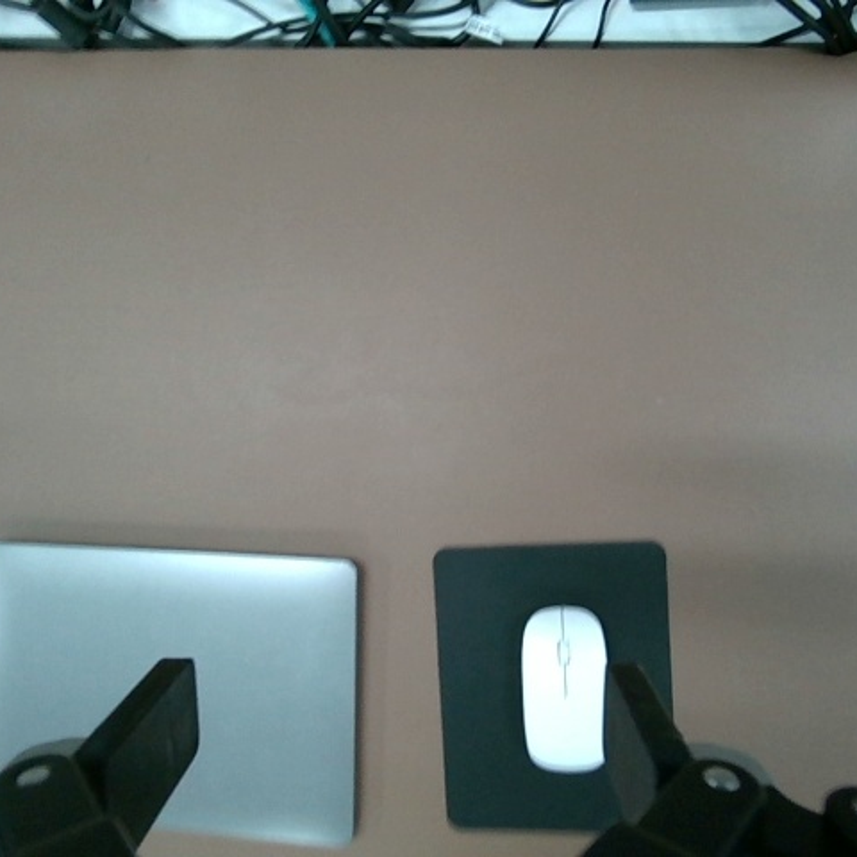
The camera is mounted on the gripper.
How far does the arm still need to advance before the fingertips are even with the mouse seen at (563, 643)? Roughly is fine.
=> 30 cm.
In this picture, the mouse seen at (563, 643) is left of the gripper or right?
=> Right.
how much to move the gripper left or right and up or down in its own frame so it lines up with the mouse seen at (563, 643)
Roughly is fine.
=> 9 cm to the right, 10 cm down.
